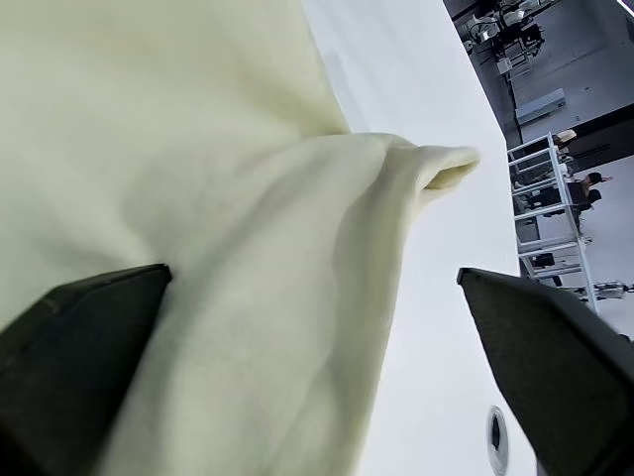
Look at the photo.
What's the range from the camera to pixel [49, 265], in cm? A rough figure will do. 8
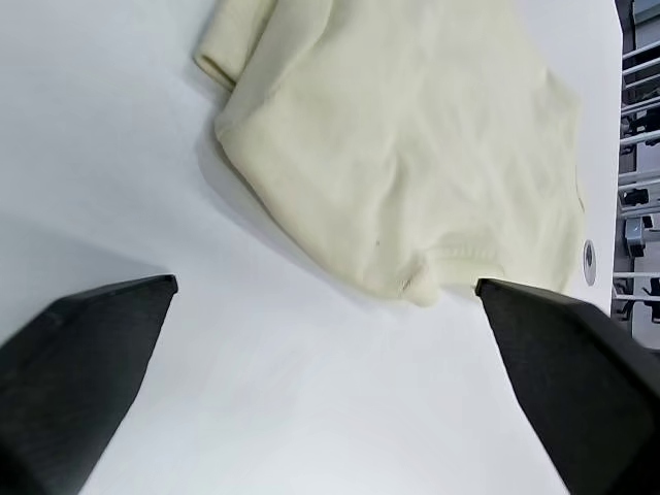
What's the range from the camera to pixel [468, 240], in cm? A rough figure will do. 20
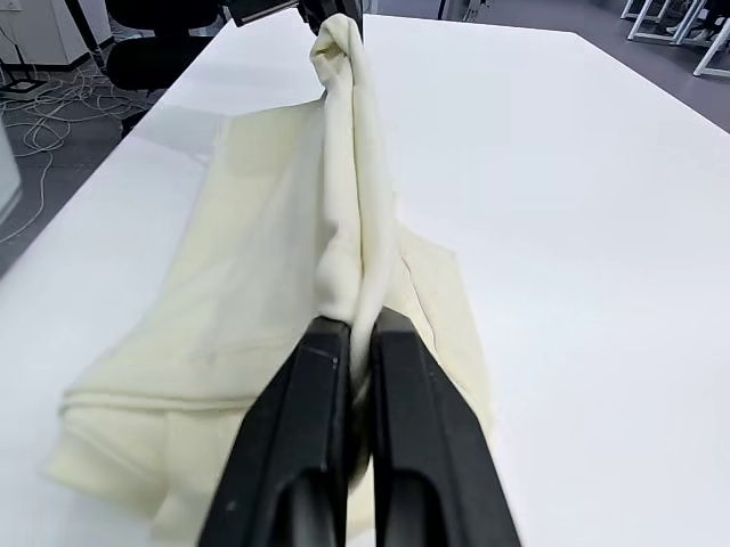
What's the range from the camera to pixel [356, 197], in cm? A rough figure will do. 11
